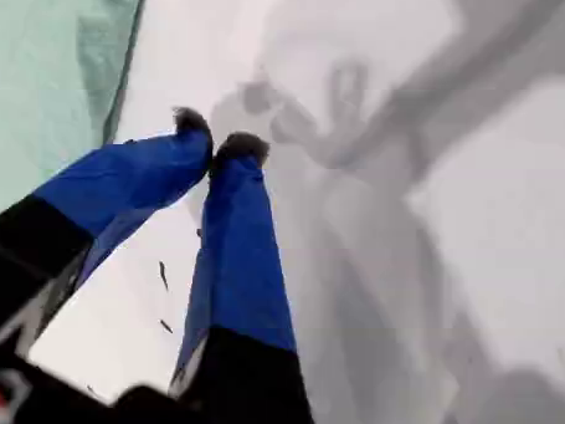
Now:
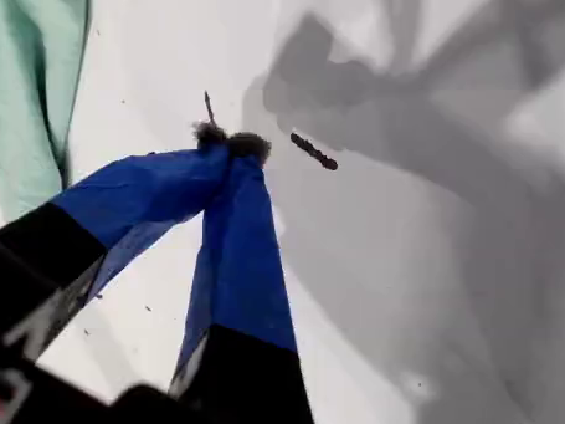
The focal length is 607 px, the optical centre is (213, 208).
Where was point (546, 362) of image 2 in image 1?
out of view
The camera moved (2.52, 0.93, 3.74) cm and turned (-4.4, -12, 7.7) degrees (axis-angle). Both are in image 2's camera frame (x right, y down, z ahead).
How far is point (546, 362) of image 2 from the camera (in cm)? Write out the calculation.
Match in image 1: out of view, so can't triangulate
Depth by eye ≈ 14.3 cm
